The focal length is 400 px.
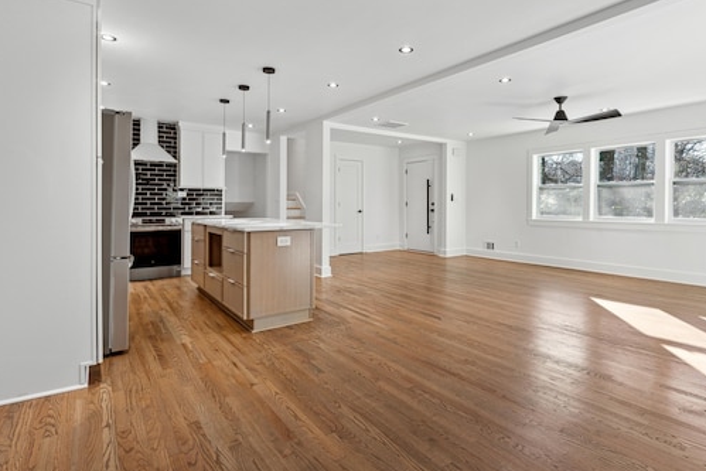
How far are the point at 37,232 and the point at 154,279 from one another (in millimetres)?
3932

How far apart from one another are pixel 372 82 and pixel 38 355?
3.83m

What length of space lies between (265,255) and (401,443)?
6.96 ft

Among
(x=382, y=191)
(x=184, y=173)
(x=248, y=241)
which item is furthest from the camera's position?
(x=382, y=191)

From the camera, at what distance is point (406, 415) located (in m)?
2.12

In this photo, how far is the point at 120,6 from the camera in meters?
2.85

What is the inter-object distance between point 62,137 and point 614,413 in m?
3.52

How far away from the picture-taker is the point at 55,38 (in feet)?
7.92

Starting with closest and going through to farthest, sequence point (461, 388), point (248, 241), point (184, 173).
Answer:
point (461, 388) < point (248, 241) < point (184, 173)

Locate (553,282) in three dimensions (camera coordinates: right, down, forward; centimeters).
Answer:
(292, 67, 560)

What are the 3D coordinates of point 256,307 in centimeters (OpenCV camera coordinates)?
(-82, 62, 354)

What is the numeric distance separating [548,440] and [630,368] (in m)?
1.26

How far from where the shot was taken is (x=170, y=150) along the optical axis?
6816 mm

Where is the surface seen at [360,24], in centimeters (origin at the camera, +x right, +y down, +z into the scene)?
(6, -166, 304)

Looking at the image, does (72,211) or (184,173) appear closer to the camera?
(72,211)

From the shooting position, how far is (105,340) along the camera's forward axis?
307 centimetres

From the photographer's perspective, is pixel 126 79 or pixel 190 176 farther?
pixel 190 176

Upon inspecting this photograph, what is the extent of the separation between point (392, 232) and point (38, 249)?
7.61m

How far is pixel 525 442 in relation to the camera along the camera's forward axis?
185cm

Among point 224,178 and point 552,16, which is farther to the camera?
point 224,178

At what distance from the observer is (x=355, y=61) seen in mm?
3840

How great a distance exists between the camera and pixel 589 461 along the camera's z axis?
5.57 ft

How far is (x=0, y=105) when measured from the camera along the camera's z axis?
230 cm
